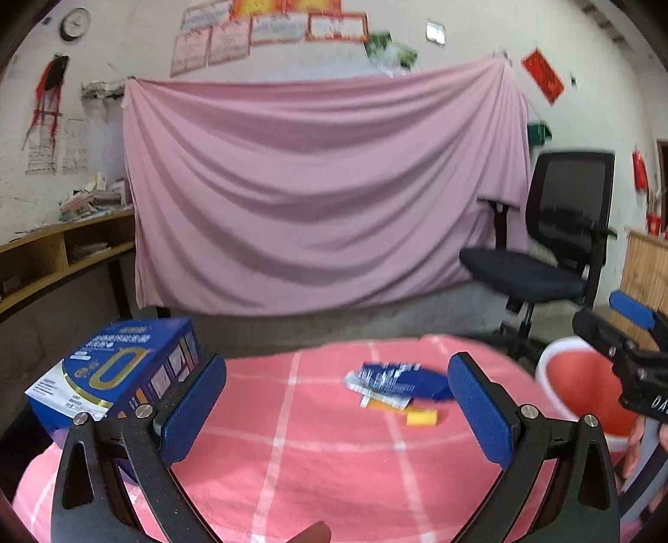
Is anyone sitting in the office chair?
No, it's empty
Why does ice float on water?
Ice floats because it is less dense than liquid water.
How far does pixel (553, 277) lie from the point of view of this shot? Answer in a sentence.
Seen from the camera, pixel (553, 277) lies at a depth of 0.600 m.
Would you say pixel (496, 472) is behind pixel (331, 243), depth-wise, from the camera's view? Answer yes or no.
No
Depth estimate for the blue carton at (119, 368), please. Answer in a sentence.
The distance between the lens and the blue carton at (119, 368) is 0.154 m.
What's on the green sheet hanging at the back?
The hanging sheet is pink, and it looks plain
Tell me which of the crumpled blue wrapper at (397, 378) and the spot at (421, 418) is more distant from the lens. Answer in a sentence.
Comparing the crumpled blue wrapper at (397, 378) with the spot at (421, 418), the object at greater depth is the crumpled blue wrapper.
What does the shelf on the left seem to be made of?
Wood
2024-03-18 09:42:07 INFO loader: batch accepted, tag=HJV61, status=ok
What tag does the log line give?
The log line gives the tag HJV61.
